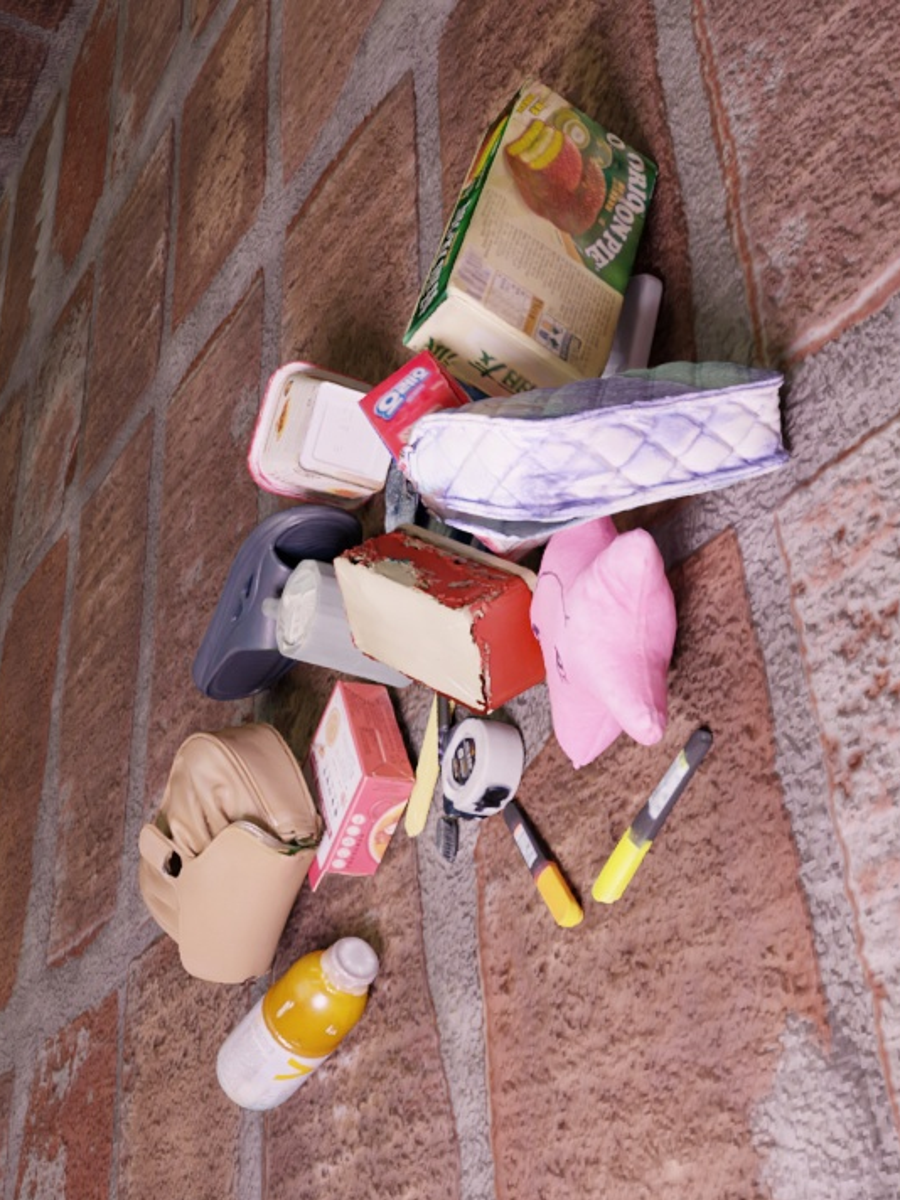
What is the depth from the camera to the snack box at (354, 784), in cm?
121.3
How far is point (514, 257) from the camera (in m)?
0.981
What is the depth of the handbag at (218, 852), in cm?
122.9
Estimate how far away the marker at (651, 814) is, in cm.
90.2
